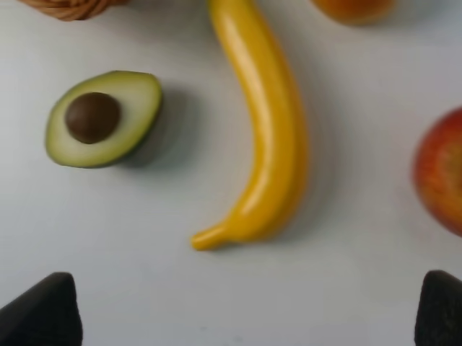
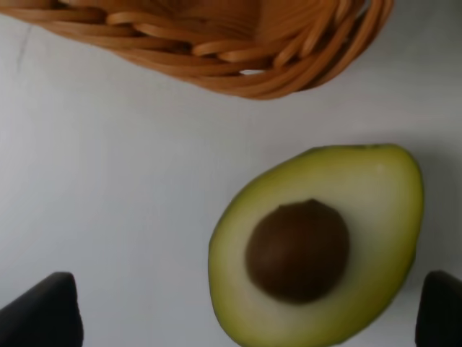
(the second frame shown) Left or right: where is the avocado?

right

